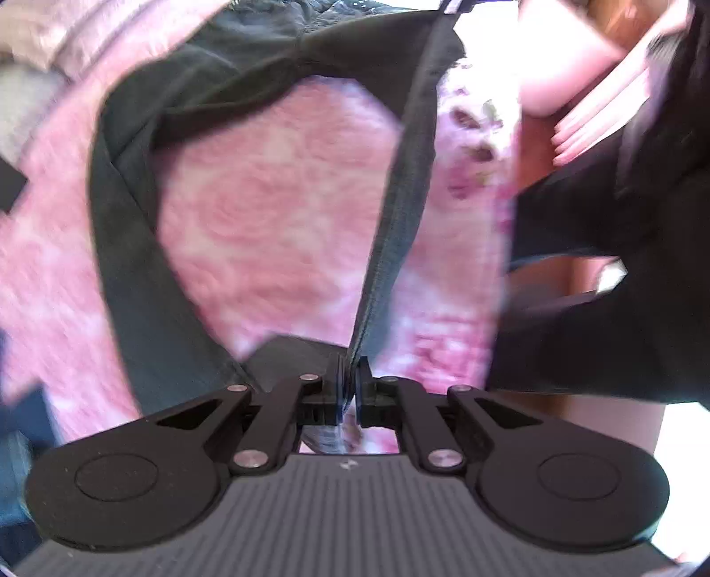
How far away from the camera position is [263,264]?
0.35 m

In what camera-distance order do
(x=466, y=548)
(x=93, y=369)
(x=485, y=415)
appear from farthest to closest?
(x=93, y=369)
(x=485, y=415)
(x=466, y=548)

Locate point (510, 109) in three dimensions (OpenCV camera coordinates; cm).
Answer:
(26.0, -29.8, 43.3)

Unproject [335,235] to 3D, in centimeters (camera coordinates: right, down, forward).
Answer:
(-1.8, -6.3, 36.5)

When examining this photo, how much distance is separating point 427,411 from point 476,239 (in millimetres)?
325

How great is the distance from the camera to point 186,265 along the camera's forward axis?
13.55 inches

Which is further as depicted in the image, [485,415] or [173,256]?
[173,256]

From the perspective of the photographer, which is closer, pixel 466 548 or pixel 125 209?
pixel 466 548

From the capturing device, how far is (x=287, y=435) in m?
0.07

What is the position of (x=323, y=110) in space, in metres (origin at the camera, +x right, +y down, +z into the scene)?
(-0.035, -0.228, 0.369)

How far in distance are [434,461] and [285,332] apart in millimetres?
294

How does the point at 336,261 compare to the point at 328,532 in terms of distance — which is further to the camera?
the point at 336,261

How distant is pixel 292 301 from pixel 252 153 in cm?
19.2

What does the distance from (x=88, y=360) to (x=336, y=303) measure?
1.058ft

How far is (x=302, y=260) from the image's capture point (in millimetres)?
359

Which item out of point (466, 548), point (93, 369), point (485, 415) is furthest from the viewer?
point (93, 369)

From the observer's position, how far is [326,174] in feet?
1.21

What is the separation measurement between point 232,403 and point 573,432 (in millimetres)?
91

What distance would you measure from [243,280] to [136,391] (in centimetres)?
18.3

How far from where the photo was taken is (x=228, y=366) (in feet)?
1.07

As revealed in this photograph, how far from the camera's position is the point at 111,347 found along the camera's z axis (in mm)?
313

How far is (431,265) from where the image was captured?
355 mm

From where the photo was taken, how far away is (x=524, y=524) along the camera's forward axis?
0.129 feet
